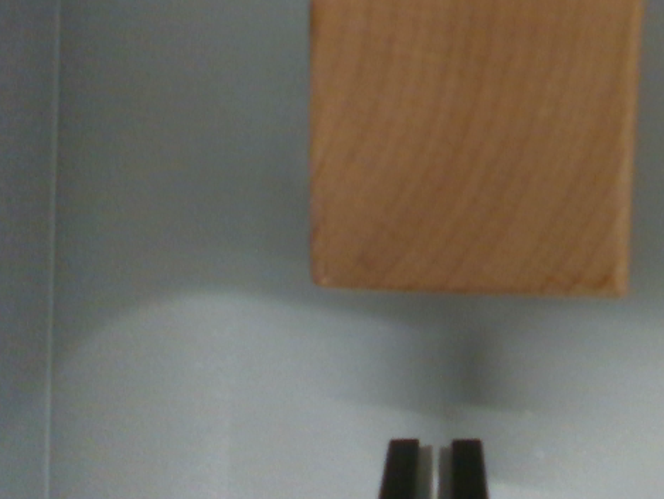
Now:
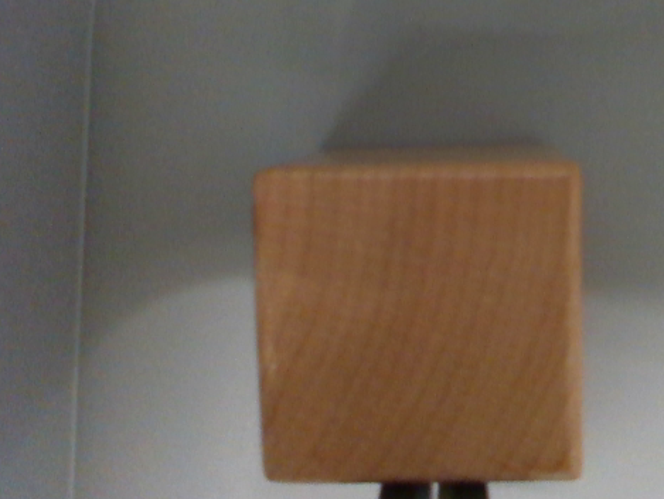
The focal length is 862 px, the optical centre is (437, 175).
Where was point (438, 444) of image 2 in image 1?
moved
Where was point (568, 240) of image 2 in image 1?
moved
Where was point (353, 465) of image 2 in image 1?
moved
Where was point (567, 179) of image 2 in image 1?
moved
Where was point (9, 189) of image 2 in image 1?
out of view
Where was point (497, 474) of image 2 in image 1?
moved
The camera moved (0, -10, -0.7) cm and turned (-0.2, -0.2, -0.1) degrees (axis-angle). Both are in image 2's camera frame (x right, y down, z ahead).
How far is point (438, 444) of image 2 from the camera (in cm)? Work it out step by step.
Match in image 1: it moved, so can't triangulate
Depth ≈ 11.6 cm
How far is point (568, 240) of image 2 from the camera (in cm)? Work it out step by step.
Match in image 1: it moved, so can't triangulate
Depth ≈ 11.3 cm
